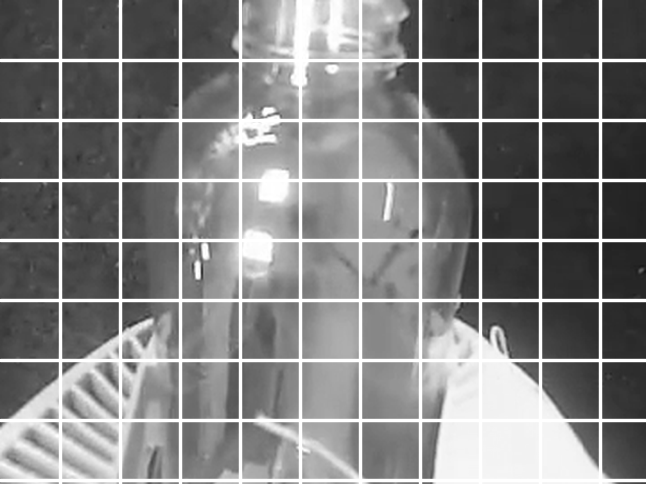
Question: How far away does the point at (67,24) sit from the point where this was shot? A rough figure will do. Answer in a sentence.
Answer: Seen from the camera, the point at (67,24) lies at a depth of 6 inches.

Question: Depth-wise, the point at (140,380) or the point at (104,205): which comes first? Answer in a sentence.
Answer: Comparing the point at (140,380) with the point at (104,205), the nearer to the camera is the point at (140,380).

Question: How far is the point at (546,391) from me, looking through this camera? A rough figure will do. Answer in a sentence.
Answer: The range from the camera to the point at (546,391) is 6 inches.

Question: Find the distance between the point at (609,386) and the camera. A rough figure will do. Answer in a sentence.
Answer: The photo places the point at (609,386) at a depth of 6 inches.

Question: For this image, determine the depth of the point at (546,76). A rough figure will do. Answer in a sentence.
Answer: The photo places the point at (546,76) at a depth of 6 inches.

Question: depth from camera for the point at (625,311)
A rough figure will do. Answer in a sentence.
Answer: The point at (625,311) is at a depth of 6 inches.

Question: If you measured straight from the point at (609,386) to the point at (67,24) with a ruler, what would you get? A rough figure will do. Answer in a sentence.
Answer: The point at (609,386) and the point at (67,24) are 4 inches apart.

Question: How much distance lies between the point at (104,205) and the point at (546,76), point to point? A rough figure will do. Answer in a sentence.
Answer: From the point at (104,205) to the point at (546,76) it is 3 inches.

